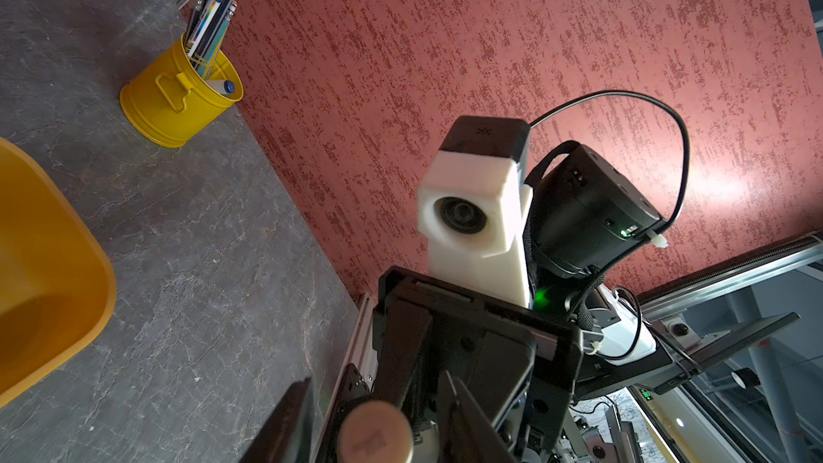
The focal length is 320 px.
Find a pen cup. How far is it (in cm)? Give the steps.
Pixel: (167, 101)
Opposite edges: (136, 128), (225, 56)
Span in pixels = √((225 - 136)² + (128 - 56)²) = 114 px
Physical span ≈ 14.7 cm
Depth = focal length · physical span / span in pixels = 320 · 14.7 / 114 = 41.3 cm
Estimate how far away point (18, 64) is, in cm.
31.9
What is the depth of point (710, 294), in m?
0.657
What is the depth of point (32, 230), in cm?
24.4
